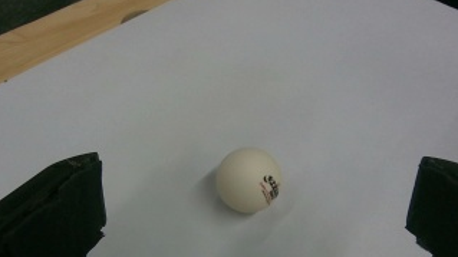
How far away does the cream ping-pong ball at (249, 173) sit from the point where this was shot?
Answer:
17.7cm
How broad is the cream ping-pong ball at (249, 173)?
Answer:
3.8cm
